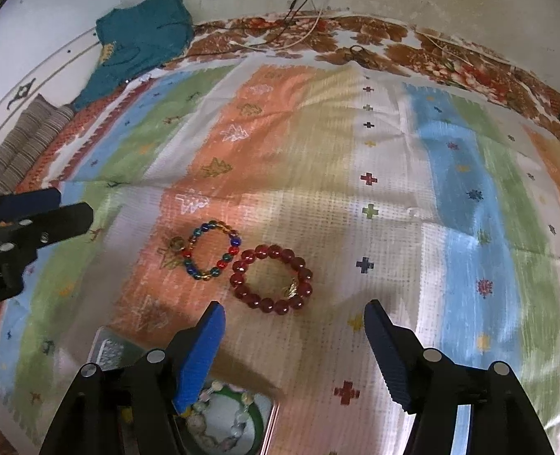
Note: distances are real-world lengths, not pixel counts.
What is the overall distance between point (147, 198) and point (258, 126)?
0.606ft

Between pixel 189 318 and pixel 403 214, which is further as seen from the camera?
pixel 403 214

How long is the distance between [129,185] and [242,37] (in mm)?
608

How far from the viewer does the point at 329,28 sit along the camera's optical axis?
58.6 centimetres

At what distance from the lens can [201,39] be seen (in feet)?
2.094

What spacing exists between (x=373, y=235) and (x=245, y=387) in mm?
179

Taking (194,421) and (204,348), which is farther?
(194,421)

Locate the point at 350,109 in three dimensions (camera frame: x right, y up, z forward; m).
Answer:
(0.107, 0.189, 0.361)

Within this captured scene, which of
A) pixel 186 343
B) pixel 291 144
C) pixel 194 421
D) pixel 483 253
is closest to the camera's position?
pixel 186 343

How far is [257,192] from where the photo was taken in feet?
0.864

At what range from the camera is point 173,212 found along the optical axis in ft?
0.888

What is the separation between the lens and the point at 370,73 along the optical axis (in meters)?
0.445

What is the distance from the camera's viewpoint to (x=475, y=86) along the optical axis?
44.0 cm

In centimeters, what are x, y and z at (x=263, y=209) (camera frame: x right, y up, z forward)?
(-1.7, 1.8, 26.0)

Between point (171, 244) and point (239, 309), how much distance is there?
105mm

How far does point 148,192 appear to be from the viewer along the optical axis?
28.1cm

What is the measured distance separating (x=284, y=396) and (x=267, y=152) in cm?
26.9

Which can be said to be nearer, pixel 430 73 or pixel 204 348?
pixel 204 348

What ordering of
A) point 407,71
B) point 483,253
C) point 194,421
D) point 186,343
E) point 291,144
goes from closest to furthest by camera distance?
point 186,343 → point 194,421 → point 483,253 → point 291,144 → point 407,71

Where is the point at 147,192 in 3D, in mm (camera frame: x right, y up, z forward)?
(-163, 45, 281)

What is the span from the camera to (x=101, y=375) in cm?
6.1

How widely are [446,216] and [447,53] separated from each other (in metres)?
0.627

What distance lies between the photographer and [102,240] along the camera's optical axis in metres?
0.260
